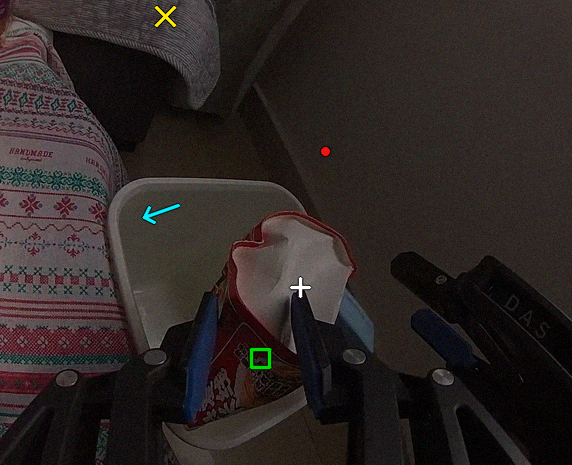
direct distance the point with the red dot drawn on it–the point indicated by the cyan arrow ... 49 cm
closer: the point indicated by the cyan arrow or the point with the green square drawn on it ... The point with the green square drawn on it
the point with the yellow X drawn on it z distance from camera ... 28 cm
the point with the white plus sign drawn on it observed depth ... 12 cm
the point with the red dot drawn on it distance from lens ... 66 cm
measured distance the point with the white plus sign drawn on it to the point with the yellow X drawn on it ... 37 cm
